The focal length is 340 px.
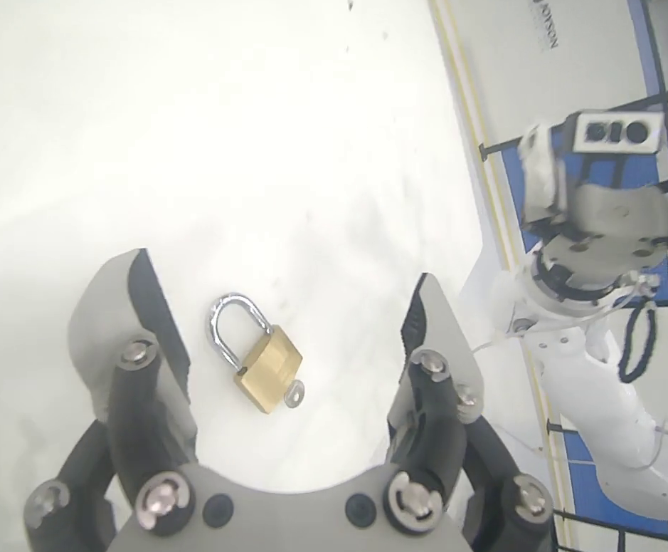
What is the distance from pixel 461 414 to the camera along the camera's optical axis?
88 millimetres

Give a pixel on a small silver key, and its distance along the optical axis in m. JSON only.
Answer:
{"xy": [297, 393], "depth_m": 0.241}

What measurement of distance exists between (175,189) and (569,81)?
2871 millimetres

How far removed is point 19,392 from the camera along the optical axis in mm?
119

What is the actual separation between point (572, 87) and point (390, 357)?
2.729 m

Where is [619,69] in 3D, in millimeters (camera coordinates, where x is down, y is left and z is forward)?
(-1246, -1736, 2089)

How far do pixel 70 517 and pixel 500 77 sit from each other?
302.7 centimetres

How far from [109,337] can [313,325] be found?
0.183m

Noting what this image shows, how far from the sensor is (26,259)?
124mm

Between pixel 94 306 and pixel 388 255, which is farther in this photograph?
pixel 388 255

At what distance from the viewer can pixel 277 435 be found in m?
0.225

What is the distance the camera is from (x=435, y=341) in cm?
10.3

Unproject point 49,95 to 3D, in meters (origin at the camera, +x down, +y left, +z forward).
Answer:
(-0.081, 0.127, 0.134)

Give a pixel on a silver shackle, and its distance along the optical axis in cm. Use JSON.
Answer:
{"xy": [215, 332], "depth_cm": 19.1}

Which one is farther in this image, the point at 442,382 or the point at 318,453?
the point at 318,453

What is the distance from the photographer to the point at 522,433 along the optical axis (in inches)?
122.48

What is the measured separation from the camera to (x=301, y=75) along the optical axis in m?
0.273

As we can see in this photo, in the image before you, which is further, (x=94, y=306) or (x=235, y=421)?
(x=235, y=421)

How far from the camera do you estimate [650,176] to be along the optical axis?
7.521ft
